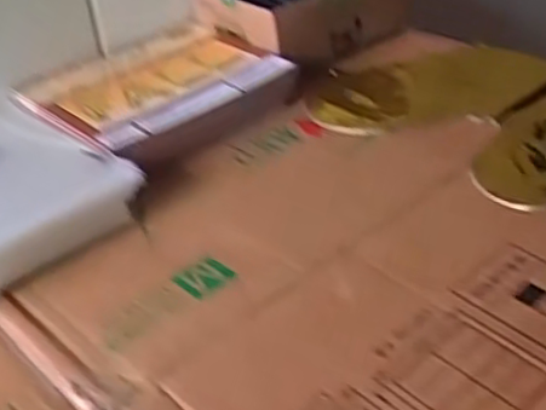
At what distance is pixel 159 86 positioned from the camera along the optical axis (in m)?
0.696

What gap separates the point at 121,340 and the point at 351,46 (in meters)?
0.414

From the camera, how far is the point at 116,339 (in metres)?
0.481

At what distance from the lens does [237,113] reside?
0.670 metres

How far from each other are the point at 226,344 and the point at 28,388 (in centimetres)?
11.6

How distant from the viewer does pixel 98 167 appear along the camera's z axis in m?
0.593

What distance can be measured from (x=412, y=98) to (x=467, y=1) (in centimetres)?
68.3

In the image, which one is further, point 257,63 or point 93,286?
point 257,63

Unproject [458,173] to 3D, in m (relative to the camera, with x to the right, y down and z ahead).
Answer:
(0.140, -0.024, 0.588)

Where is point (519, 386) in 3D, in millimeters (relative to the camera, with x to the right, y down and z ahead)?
(137, 101, 427)

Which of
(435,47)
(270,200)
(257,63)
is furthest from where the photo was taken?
(435,47)

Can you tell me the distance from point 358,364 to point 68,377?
168 millimetres

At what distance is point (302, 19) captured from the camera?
0.735m

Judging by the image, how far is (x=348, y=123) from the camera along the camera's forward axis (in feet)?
2.212

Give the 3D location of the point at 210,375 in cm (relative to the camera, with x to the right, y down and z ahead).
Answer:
(-3.6, 9.8, 44.7)

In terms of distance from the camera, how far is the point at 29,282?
0.532 meters

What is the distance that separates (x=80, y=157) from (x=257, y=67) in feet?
0.621

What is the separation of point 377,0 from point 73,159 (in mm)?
358

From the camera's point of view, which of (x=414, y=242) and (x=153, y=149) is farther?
(x=153, y=149)

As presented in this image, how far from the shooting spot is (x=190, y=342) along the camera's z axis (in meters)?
0.471

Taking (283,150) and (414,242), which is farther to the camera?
(283,150)

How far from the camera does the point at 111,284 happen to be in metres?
0.521

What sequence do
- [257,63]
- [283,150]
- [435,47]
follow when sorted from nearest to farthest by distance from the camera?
[283,150]
[257,63]
[435,47]
